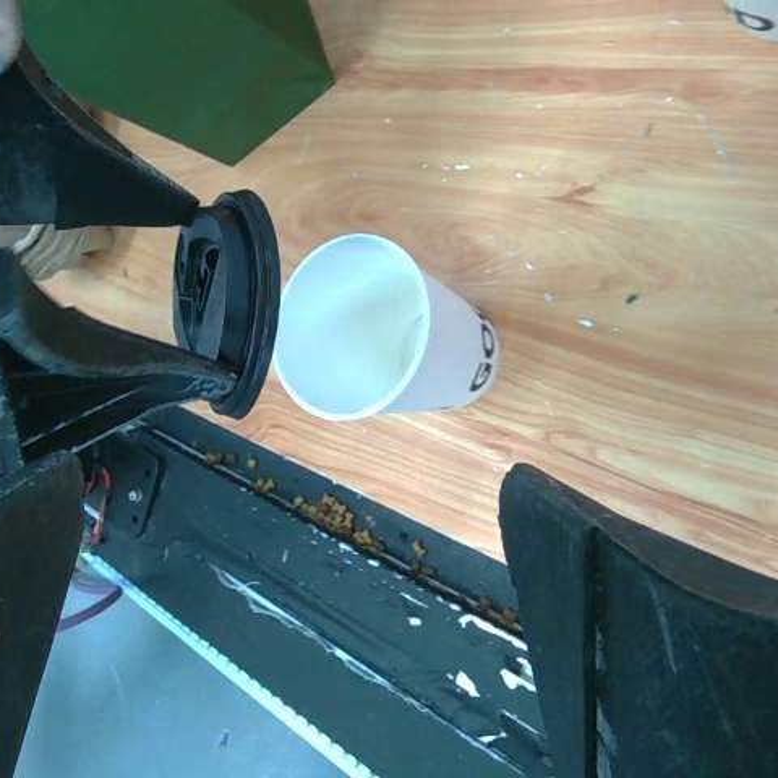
| lateral move to align with the green paper bag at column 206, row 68 | left 6.7 cm |
| fingertip distance (the white paper cup at column 378, row 316) | 24.5 cm |
| the green paper bag forward distance from tips along the gripper's axis | 36.0 cm |
